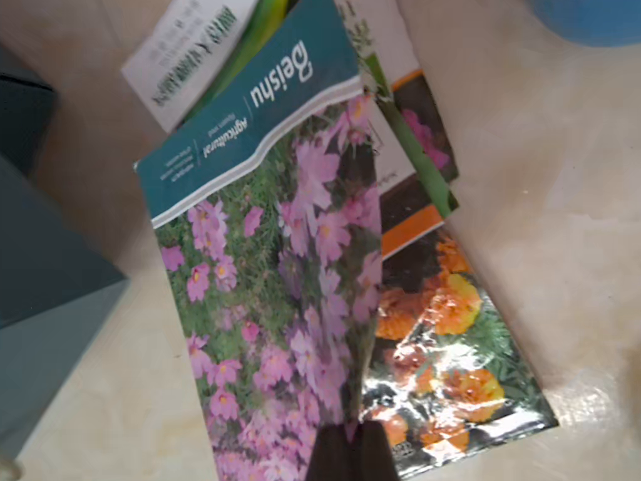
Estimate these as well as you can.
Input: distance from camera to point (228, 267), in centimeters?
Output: 15.3 cm
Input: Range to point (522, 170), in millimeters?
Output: 198 mm
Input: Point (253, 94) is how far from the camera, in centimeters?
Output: 13.9 cm
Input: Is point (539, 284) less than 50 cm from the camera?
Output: Yes
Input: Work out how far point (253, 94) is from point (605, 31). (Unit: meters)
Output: 0.131 m
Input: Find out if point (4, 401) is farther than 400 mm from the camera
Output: No
